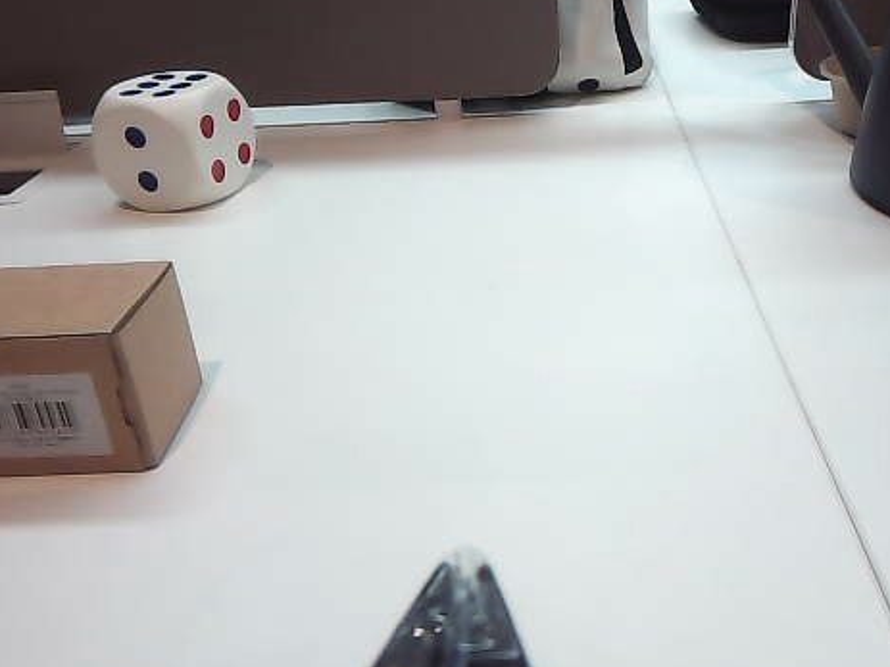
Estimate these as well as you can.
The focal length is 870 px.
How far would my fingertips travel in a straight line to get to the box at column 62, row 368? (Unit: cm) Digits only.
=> 31.3
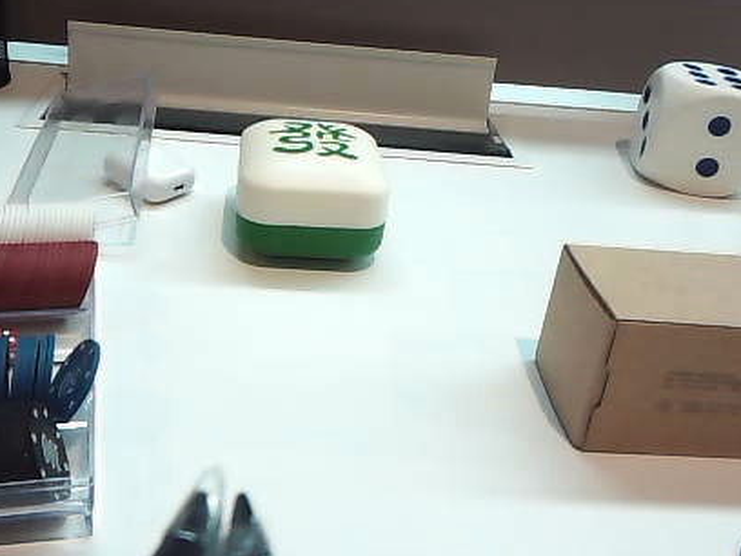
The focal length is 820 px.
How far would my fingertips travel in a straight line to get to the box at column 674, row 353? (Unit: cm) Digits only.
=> 29.7
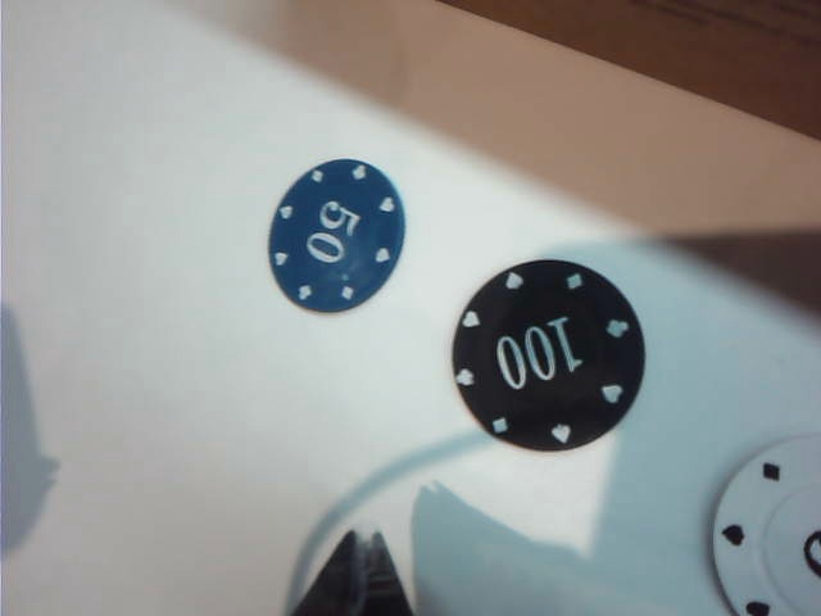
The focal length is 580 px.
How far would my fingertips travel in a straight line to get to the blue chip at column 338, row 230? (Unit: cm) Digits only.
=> 7.5
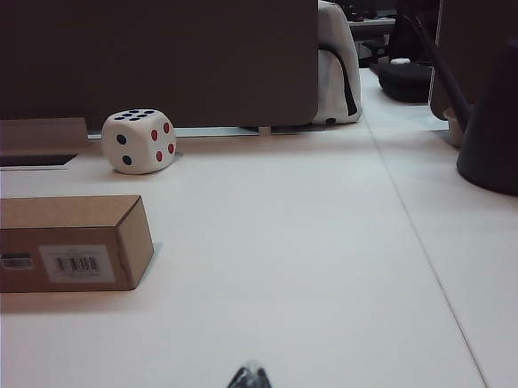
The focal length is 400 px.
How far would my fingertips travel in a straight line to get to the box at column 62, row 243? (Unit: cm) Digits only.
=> 31.7
